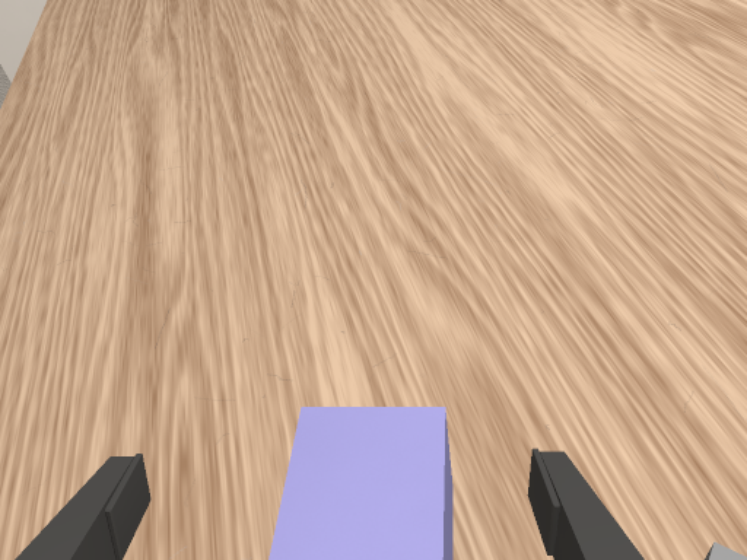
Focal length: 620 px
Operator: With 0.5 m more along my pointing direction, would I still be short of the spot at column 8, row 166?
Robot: no
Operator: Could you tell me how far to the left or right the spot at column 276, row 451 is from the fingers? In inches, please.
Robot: 1.2 to the left
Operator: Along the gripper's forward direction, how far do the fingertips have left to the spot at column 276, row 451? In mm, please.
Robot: 90
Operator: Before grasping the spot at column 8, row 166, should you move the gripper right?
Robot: no
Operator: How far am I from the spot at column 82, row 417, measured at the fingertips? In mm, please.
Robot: 179
